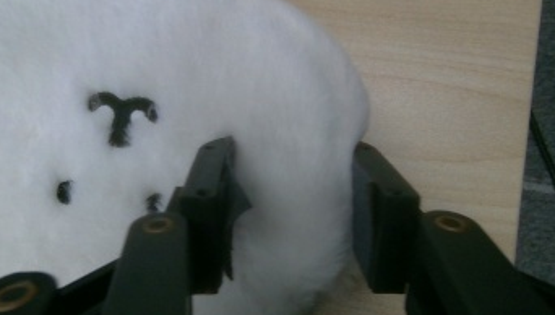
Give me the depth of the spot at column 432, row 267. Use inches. About 2.5 inches from the camera.
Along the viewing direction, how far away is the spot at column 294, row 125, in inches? It's about 3.8 inches away.
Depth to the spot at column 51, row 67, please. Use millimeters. The spot at column 51, row 67 sits about 113 millimeters away.
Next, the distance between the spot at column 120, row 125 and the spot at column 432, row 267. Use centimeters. The distance is about 9.5 centimeters.
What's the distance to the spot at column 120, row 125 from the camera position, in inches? 4.4 inches, roughly.
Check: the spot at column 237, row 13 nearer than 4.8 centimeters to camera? no
